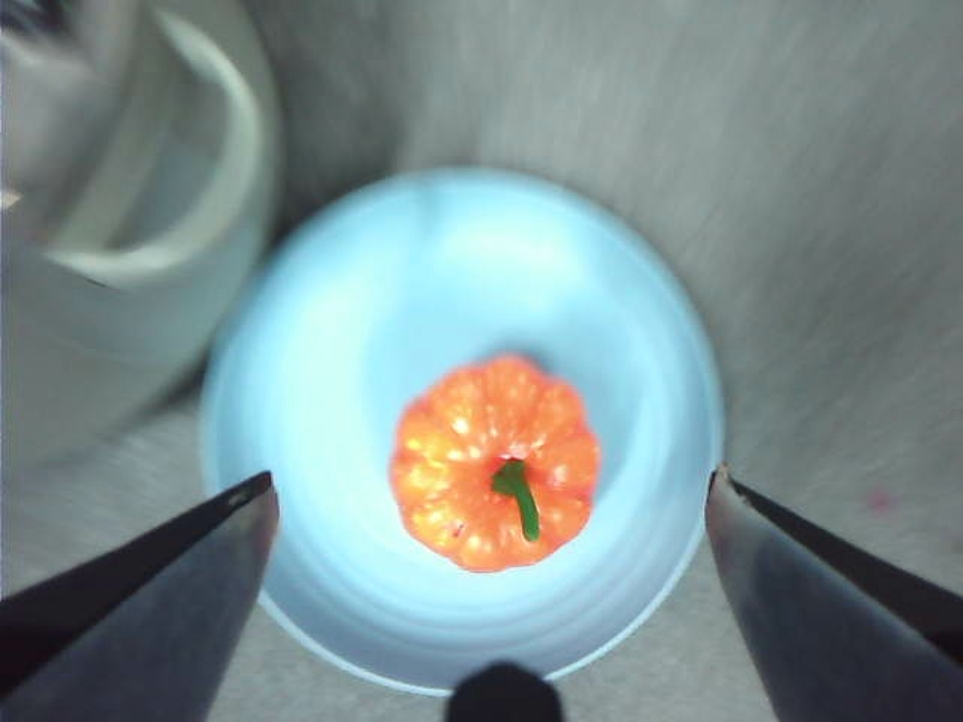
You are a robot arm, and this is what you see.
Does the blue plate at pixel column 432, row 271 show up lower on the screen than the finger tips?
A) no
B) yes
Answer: A
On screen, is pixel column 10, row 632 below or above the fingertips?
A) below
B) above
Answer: A
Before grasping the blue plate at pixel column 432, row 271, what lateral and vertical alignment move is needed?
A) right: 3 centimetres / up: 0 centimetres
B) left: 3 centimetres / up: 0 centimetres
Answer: B
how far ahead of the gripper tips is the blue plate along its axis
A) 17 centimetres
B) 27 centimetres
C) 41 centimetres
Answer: A
